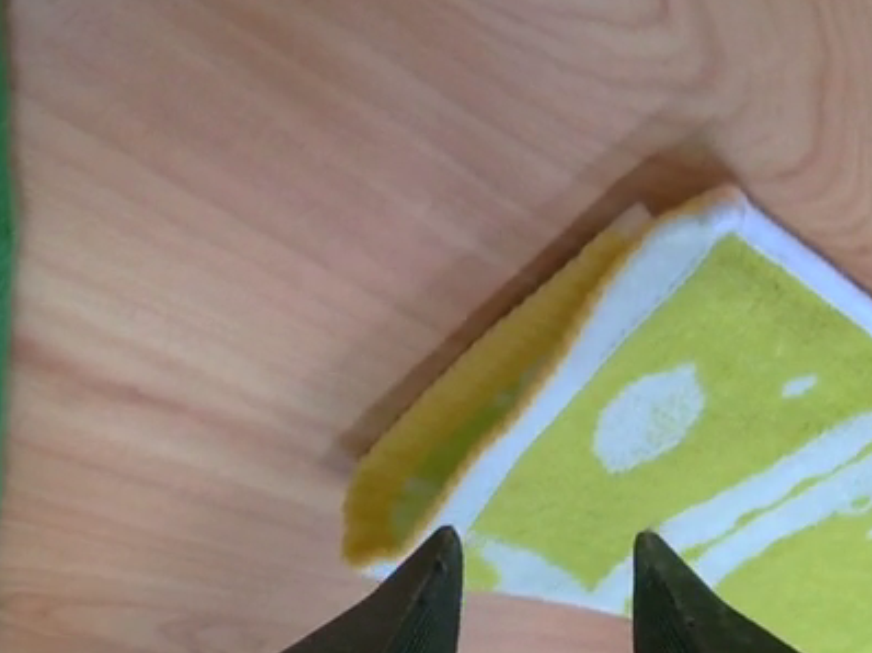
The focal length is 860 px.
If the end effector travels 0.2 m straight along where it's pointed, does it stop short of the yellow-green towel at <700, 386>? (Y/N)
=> N
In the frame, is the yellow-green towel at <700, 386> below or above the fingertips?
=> above
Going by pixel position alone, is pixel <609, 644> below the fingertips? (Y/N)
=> Y
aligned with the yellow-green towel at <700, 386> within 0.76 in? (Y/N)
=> N
